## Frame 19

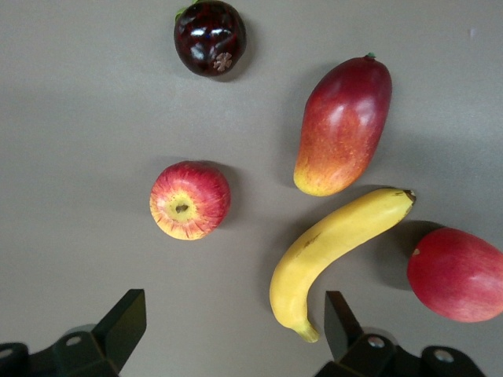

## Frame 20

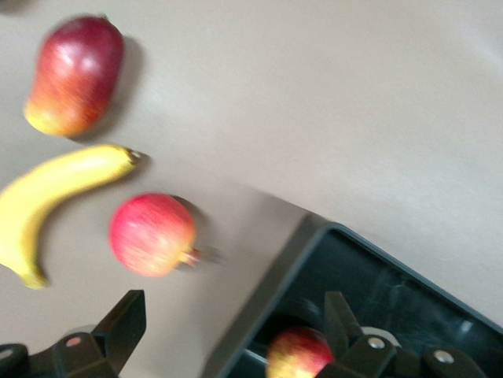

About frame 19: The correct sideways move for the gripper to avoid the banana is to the left.
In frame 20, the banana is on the left.
